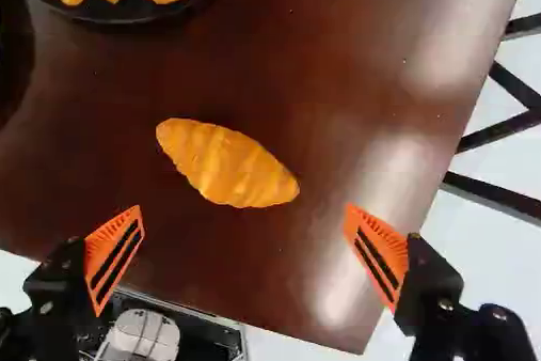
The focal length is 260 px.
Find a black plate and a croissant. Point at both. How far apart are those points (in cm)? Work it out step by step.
Black plate: pixel (133, 9), depth ≈ 22.7 cm
Croissant: pixel (234, 172), depth ≈ 21.4 cm
Difference across the image ≈ 17.0 cm
Depth difference = 22.7 − 21.4 = 1.3 cm
Distance = √(difference across the image² + depth difference²) = √(17.0² + 1.3²) = 17.0 cm
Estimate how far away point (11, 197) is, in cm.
24.2
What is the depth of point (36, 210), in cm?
24.5
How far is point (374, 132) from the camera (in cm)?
27.0
